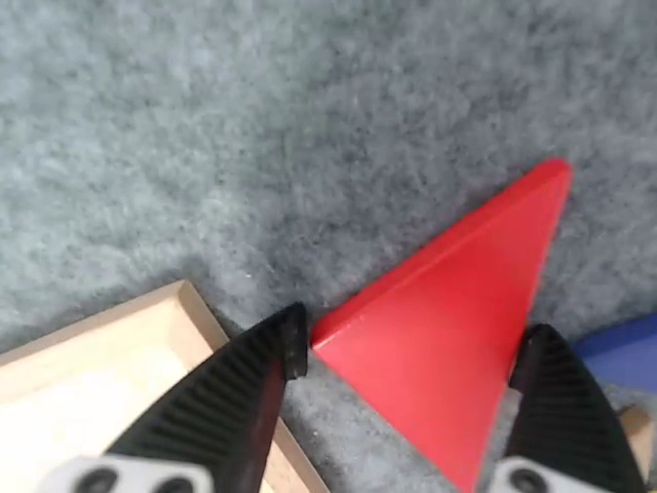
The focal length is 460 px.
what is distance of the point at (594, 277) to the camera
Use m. Its depth is about 0.110 metres.
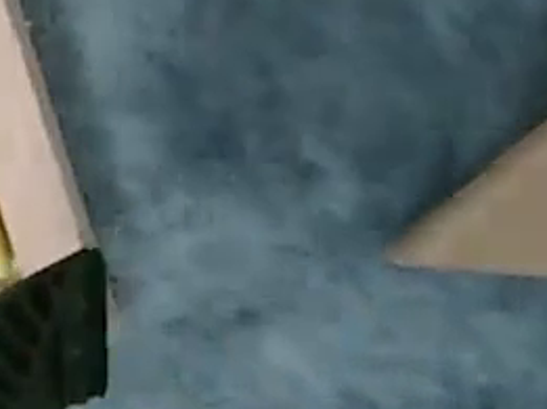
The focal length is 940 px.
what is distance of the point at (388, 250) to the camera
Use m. Its depth is about 0.148 metres.
